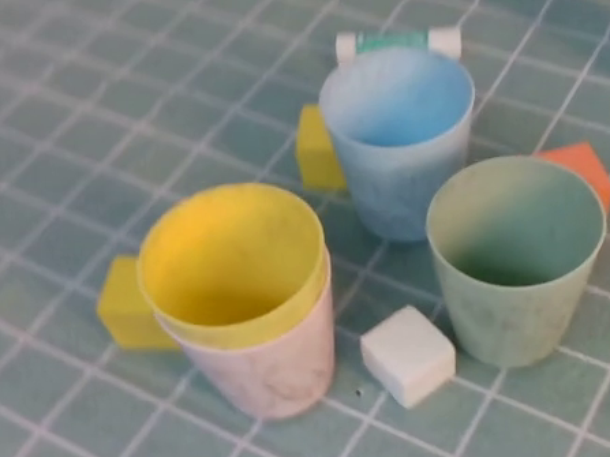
Determine whether the light blue cup at pixel [395, 105] is narrower than 100 mm. Reply YES or NO. YES.
Measured side to side, is the green cup at pixel [516, 224] larger than 200 mm? Reply YES or NO. NO.
Please tell me how long the light blue cup at pixel [395, 105] is. 103 mm.
